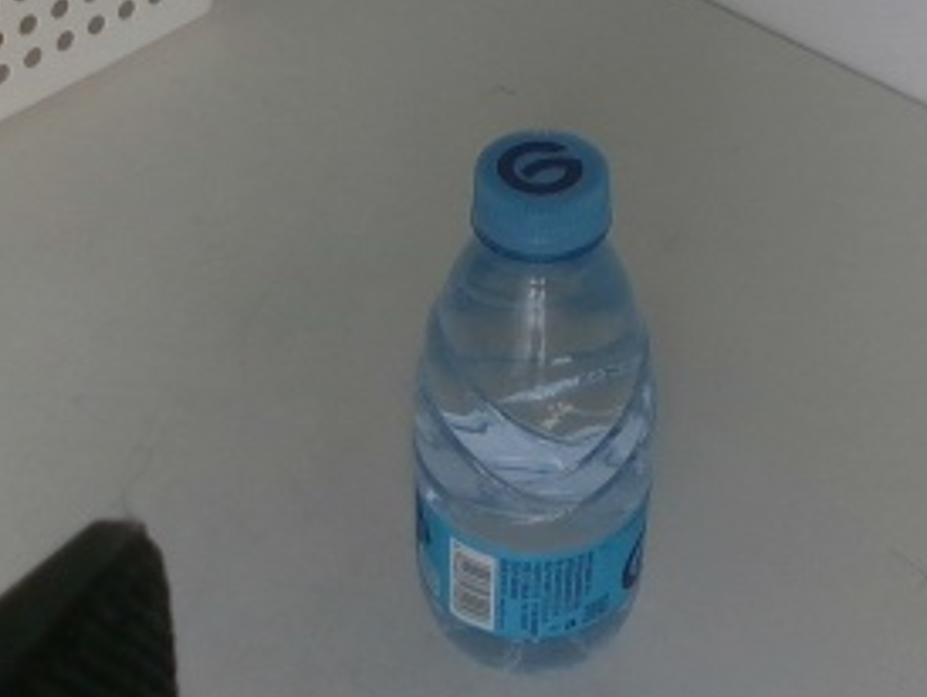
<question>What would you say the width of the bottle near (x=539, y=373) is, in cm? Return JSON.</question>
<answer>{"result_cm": 6.1}</answer>
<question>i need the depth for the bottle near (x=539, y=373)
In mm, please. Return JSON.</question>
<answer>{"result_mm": 369}</answer>
